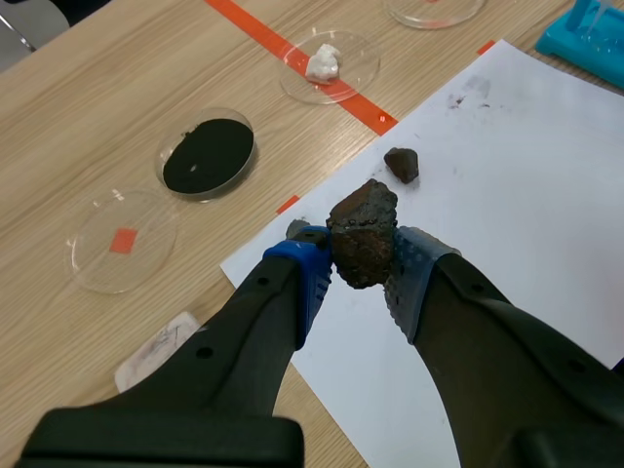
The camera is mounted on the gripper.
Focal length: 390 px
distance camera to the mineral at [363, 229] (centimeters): 12.3
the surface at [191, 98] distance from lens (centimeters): 35.1
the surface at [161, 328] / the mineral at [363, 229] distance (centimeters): 19.5
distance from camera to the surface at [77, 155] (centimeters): 34.7
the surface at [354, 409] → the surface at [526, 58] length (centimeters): 29.4
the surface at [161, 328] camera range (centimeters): 26.2
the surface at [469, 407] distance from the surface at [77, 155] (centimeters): 37.8
